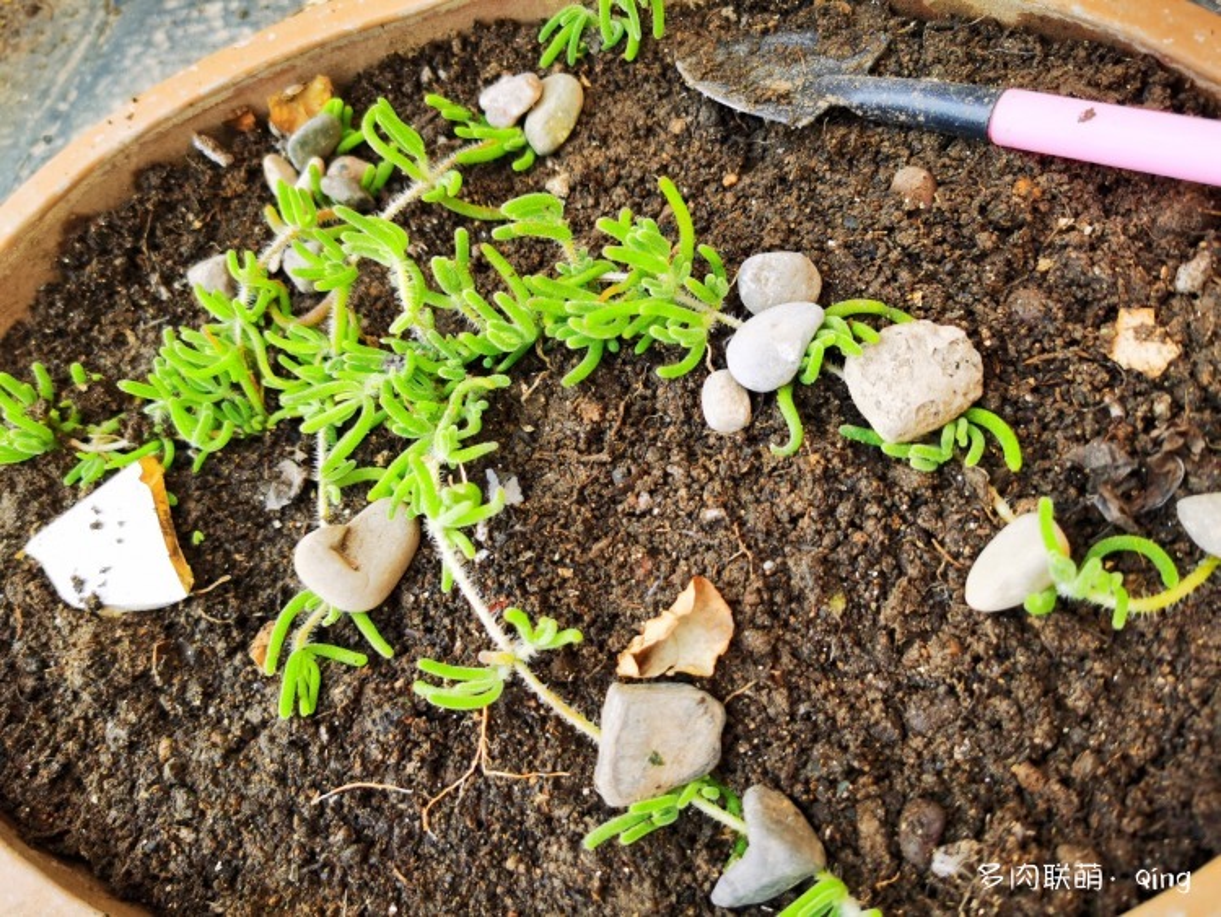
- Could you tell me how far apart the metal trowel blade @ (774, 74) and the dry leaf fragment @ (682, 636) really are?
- 0.139 m
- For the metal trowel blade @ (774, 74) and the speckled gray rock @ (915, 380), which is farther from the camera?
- The metal trowel blade
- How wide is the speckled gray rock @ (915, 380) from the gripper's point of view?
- 0.028 m
